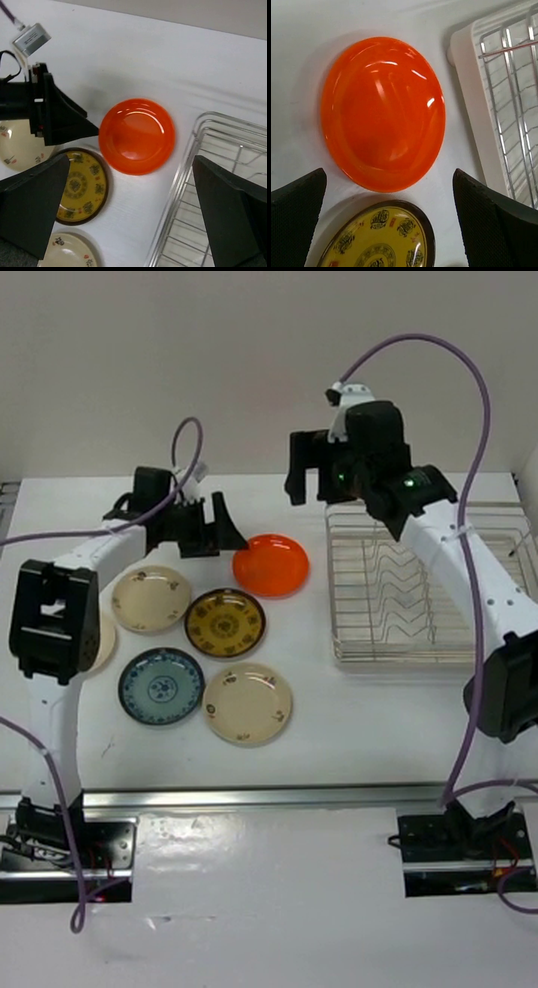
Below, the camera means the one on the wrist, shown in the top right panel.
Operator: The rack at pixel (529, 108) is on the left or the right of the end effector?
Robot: Easy: right.
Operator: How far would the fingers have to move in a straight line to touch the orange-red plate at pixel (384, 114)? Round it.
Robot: Estimated at 4 in.
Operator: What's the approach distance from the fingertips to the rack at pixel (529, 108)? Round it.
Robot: Around 9 in to go.
